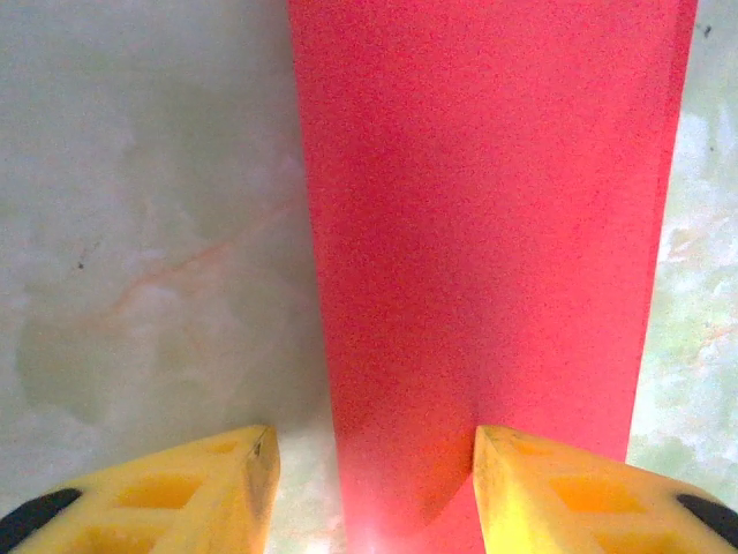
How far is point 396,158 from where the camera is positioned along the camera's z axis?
3.27 inches

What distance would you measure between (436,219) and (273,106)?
0.037 m

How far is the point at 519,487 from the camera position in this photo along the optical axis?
68 millimetres

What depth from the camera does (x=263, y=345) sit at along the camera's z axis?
0.287 ft

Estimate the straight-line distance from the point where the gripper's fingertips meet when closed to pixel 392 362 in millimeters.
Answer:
12

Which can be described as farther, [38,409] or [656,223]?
[656,223]

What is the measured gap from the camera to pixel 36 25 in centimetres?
6.3

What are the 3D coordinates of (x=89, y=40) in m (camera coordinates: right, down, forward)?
(-0.041, -0.034, 0.065)

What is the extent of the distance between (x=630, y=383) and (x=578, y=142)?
2.88 inches

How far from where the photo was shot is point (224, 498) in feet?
0.213

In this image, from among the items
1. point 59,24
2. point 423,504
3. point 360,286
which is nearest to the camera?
point 59,24

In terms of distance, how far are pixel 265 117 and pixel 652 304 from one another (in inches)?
4.37

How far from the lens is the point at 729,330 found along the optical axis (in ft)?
0.454

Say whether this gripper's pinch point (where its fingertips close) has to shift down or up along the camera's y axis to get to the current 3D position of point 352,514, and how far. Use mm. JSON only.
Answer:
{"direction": "down", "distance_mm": 26}

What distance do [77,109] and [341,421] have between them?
7.4 cm

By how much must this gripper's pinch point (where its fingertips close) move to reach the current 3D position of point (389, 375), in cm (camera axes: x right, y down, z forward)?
(0.3, -0.9, 0.1)

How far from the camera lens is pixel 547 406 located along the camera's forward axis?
11.5 cm

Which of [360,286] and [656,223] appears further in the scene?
[656,223]

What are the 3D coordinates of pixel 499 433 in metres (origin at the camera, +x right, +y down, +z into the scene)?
(0.024, 0.029, 0.084)

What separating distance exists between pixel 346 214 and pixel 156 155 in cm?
3.3

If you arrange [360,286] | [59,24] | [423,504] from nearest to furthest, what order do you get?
[59,24] < [360,286] < [423,504]

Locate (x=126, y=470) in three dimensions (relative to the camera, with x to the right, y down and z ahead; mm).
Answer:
(-38, 30, 71)

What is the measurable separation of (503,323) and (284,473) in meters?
0.058

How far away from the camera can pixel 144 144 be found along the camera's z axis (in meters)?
0.071

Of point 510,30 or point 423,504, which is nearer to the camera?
point 510,30

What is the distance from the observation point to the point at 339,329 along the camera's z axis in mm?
90

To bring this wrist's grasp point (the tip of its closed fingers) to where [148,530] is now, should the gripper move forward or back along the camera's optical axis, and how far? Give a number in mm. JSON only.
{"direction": "back", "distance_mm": 37}
